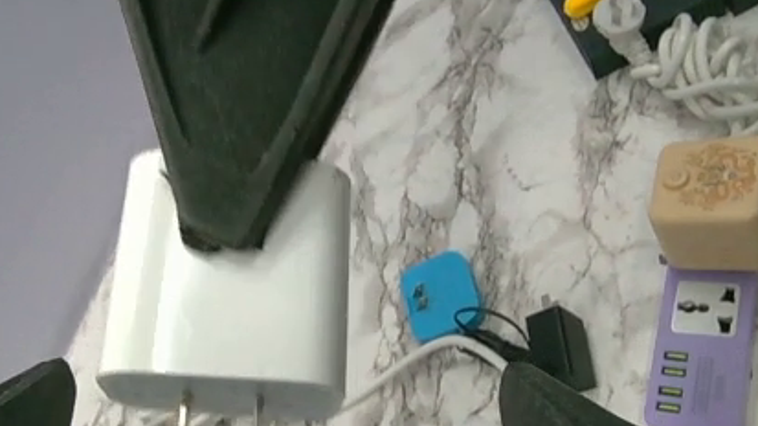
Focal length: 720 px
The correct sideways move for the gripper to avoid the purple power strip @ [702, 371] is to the left.
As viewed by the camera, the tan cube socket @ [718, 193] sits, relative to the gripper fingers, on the right.
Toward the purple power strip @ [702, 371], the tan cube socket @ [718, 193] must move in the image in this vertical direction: down.
